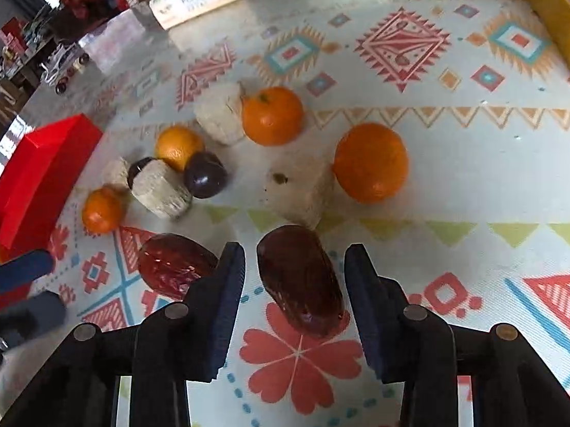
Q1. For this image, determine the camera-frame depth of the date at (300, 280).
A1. Its depth is about 0.108 m.

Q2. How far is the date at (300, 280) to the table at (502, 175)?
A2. 0.109 m

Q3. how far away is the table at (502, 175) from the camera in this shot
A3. 0.130 m or so.

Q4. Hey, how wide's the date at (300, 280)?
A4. I'd estimate 0.026 m.

